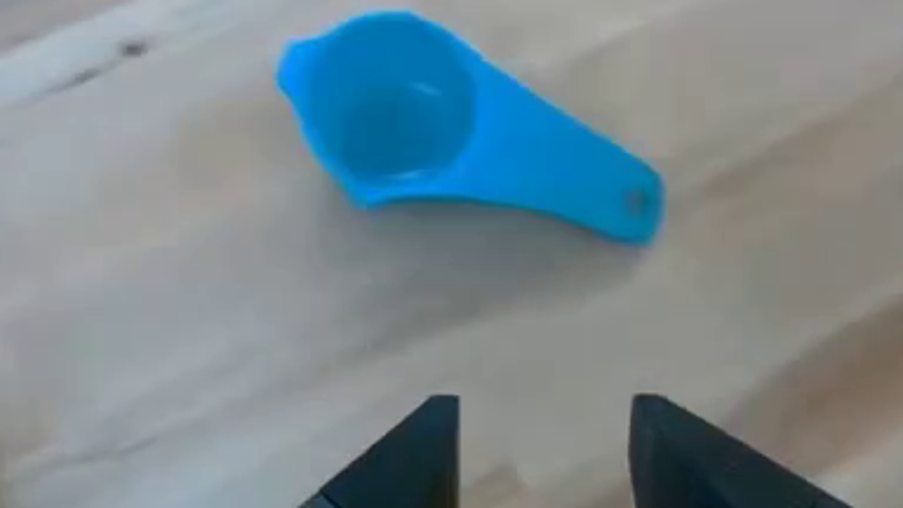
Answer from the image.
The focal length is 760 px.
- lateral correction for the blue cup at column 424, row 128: left
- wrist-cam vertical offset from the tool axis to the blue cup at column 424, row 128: up: 0.02 m
